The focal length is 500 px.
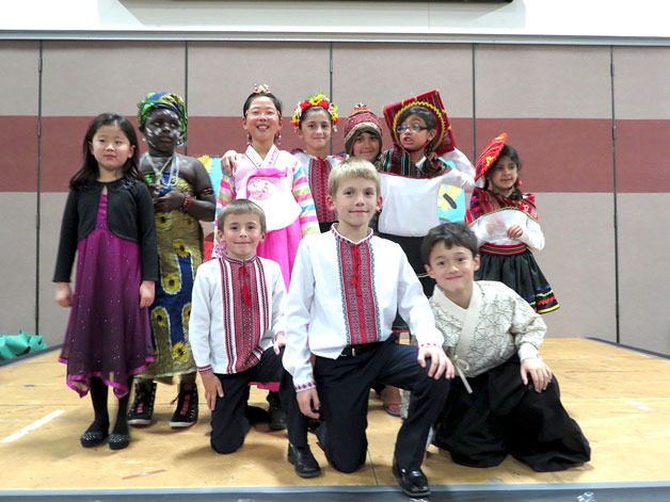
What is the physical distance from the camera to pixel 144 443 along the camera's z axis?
2018 mm

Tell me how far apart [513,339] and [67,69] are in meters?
4.70

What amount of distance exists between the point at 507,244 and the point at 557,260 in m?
2.65

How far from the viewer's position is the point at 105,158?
6.60ft

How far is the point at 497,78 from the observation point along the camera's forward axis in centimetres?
482

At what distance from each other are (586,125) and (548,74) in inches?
24.1

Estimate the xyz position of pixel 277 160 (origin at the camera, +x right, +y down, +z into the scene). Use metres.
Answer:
(-0.27, -0.43, 2.40)

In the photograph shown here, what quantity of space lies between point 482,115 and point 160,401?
3813mm

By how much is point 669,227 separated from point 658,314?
2.81ft

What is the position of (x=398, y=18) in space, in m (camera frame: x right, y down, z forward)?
(0.60, -2.21, 4.76)

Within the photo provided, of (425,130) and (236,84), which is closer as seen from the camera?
(425,130)

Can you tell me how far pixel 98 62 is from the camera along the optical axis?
469 centimetres

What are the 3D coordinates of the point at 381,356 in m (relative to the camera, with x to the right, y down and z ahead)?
(0.16, 0.37, 1.75)

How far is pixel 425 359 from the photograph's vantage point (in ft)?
5.34

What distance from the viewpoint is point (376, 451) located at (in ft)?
6.35

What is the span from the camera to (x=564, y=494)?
5.08ft

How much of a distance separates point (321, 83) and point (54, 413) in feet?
11.6

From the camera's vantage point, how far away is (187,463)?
1808mm

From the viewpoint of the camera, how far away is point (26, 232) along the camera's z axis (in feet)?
15.3

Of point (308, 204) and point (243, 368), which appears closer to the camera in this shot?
point (243, 368)

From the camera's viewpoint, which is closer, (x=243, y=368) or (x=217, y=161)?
(x=243, y=368)

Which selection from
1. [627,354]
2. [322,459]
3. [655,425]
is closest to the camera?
[322,459]

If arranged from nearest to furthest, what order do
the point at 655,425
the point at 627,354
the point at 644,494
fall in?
the point at 644,494, the point at 655,425, the point at 627,354
